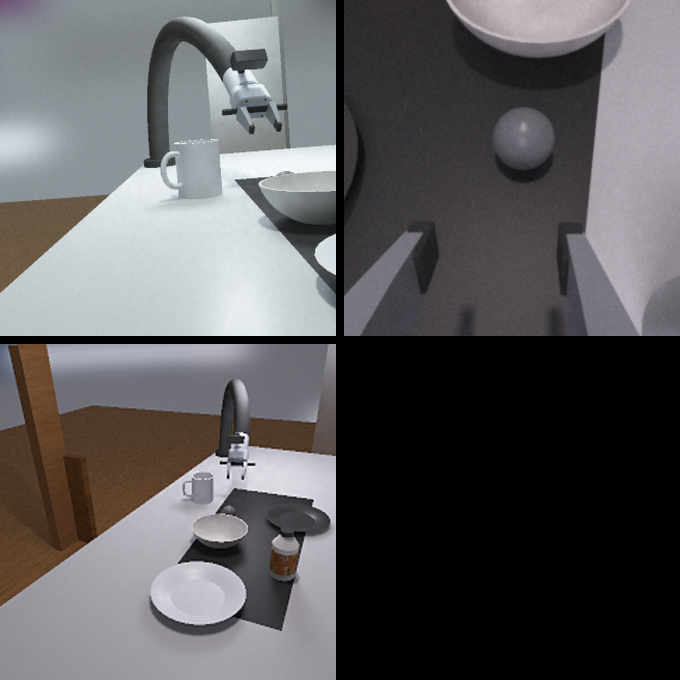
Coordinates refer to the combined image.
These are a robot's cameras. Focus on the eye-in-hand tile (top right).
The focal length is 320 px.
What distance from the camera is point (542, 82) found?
0.894ft

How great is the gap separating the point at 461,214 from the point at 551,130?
83 mm

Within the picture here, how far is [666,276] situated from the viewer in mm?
197

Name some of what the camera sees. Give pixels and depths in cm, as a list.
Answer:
- ball (523, 138): 20.0 cm
- bowl (538, 9): 31.0 cm

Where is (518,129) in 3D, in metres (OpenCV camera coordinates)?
(0.004, -0.024, 0.201)

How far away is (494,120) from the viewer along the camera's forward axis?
25.6cm

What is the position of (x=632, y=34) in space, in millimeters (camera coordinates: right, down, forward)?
(113, -126, 297)

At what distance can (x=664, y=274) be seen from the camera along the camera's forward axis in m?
0.197

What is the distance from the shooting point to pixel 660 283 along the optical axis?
0.195 meters

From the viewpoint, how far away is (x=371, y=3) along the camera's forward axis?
12.90 inches

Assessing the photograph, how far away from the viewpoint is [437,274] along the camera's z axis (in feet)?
0.666

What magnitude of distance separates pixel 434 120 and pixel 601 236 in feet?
0.506

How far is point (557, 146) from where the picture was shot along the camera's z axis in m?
0.243

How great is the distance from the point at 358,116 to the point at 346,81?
4.1cm
